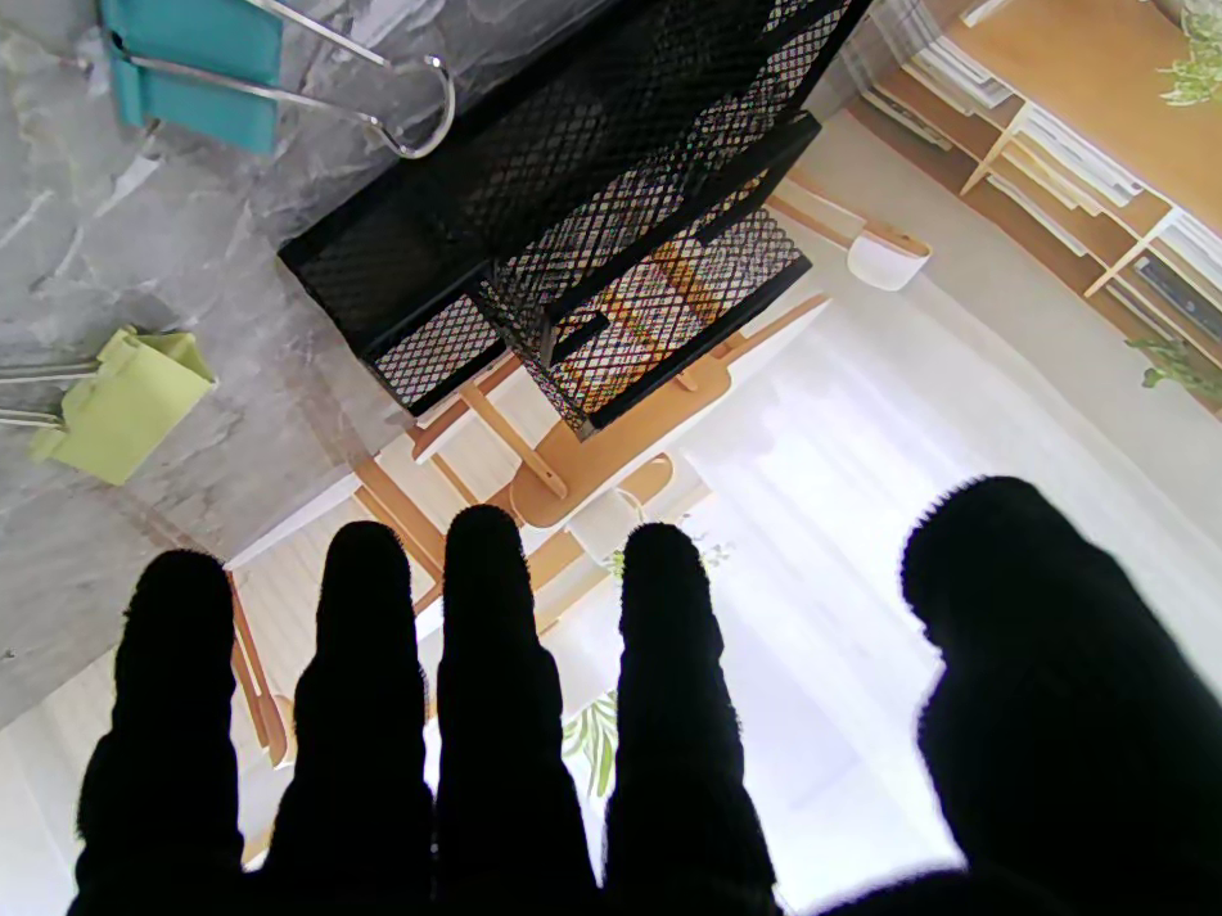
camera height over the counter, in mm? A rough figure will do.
112 millimetres
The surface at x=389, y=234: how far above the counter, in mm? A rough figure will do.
15 millimetres
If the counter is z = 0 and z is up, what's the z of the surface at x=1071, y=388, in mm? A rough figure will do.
256 millimetres
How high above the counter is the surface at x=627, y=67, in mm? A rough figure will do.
15 millimetres
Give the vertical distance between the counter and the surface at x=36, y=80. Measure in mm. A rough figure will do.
0 millimetres
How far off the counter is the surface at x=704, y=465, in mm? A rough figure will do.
149 millimetres
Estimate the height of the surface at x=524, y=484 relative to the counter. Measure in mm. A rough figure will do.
85 millimetres
